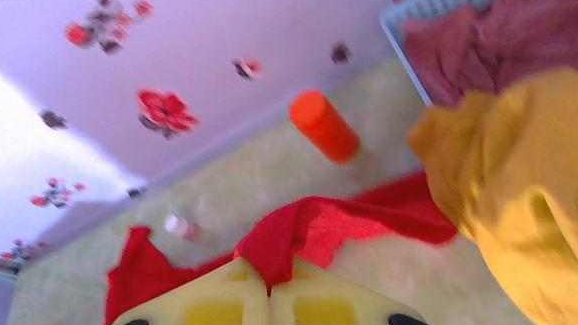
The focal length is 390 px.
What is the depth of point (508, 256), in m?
0.282
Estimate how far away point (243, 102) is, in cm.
65.0
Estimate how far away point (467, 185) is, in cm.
32.6
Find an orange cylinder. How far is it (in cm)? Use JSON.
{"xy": [314, 115], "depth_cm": 46.4}
